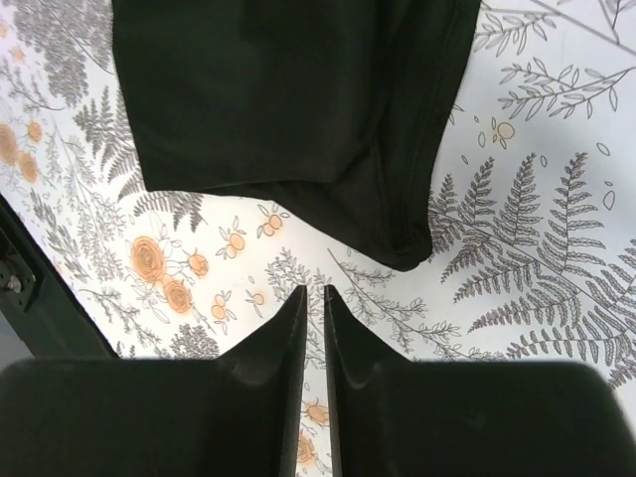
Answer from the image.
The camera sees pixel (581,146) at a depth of 171 mm.
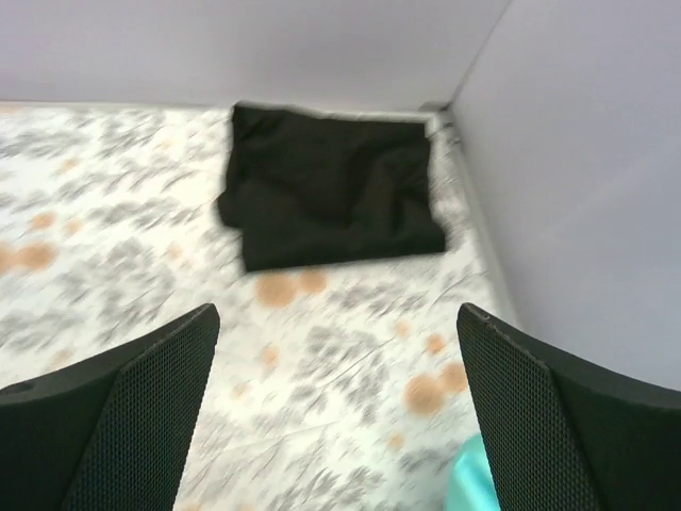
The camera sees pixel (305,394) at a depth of 389 mm.
